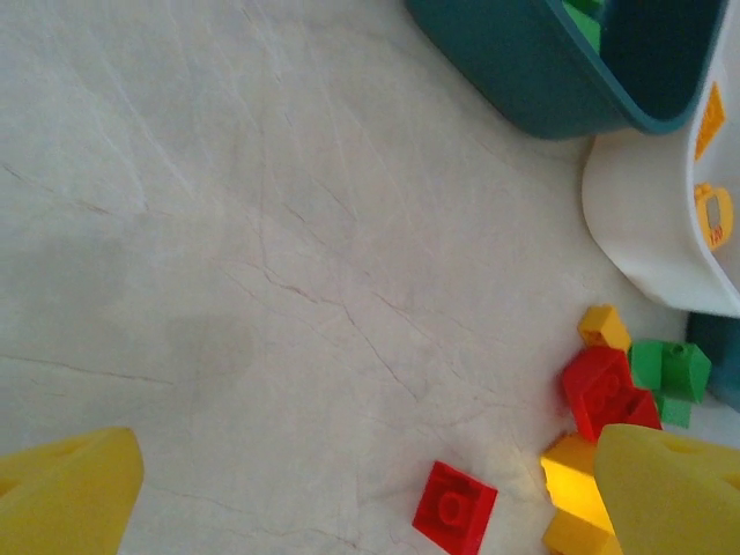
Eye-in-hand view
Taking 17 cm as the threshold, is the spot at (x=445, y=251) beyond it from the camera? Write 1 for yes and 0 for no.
1
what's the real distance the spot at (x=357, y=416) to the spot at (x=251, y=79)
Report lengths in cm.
14.0
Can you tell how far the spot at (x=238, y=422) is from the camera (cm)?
16.6
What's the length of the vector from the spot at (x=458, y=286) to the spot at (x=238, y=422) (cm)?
11.9
